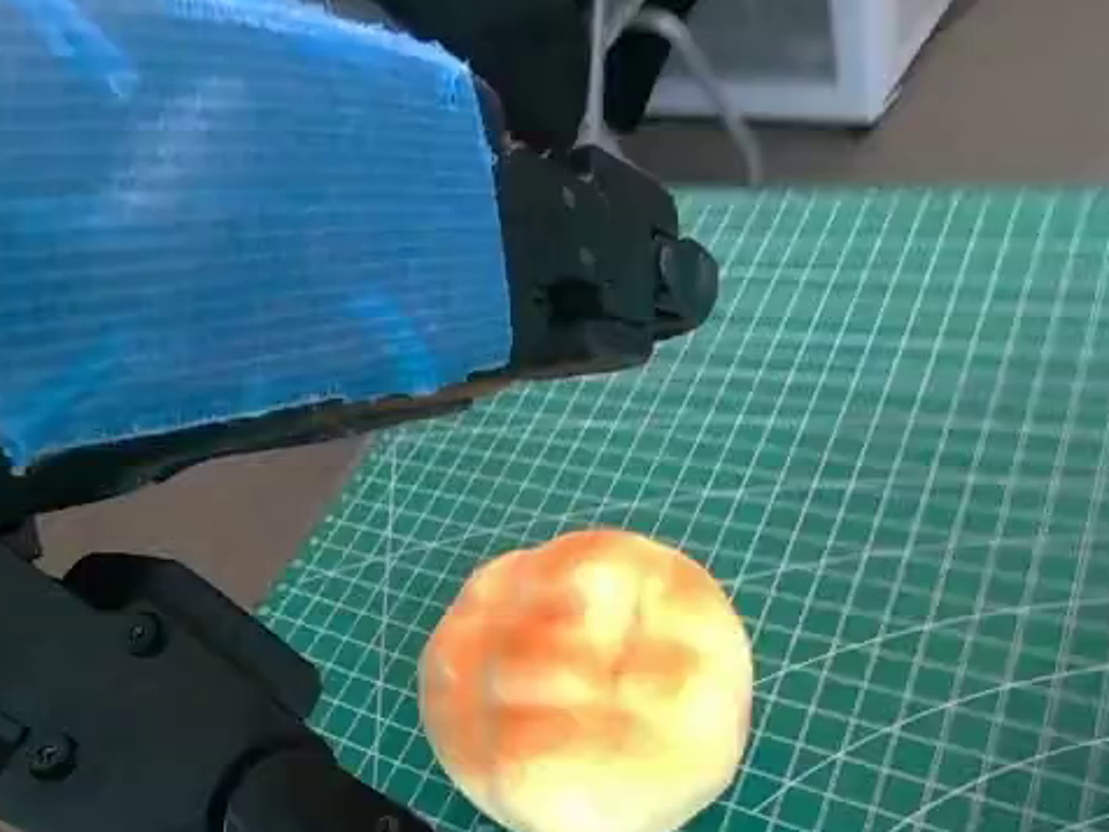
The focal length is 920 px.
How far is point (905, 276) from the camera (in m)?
0.30
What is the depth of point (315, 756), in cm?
9.4
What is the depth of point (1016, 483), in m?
0.24
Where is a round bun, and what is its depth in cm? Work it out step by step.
Pixel: (585, 679)
Edge pixels: (433, 747), (747, 642)
Span in the image = √((747 - 433)² + (747 - 642)²) = 331 px
Real span ≈ 7.5 cm
Depth = focal length · real span / span in the image = 920 · 7.5 / 331 = 20.8 cm
